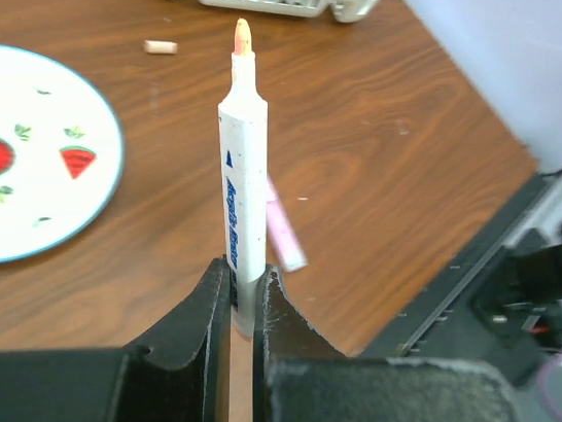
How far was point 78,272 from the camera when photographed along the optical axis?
0.328 m

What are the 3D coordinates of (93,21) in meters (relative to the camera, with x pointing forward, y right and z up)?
(0.427, -0.207, 0.209)

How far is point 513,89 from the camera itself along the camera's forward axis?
2.310 feet

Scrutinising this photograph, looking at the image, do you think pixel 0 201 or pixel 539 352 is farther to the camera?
pixel 539 352

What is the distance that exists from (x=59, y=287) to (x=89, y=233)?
2.01 inches

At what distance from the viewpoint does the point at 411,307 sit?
45.4 centimetres

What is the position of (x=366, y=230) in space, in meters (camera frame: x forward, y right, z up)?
(0.470, 0.099, -0.022)

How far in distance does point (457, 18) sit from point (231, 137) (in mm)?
772

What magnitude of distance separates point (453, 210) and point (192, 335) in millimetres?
527

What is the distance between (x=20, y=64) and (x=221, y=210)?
0.232 m

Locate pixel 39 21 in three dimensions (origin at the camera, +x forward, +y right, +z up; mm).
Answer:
(401, -251, 197)

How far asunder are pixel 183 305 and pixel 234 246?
0.029m

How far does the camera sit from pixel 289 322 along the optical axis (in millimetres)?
90

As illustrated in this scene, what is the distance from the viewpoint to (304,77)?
0.526 metres

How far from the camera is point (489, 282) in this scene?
0.508m

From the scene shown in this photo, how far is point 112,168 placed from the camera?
14.02 inches

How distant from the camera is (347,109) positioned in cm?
53.5

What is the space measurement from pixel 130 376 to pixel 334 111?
51.9cm

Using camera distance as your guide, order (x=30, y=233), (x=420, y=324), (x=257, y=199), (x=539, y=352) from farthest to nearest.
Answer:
(x=539, y=352), (x=420, y=324), (x=30, y=233), (x=257, y=199)

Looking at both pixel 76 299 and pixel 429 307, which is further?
pixel 429 307

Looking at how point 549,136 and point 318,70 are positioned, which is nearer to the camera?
point 318,70

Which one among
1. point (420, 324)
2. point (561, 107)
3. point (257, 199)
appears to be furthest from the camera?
point (561, 107)

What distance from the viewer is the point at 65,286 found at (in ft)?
1.048
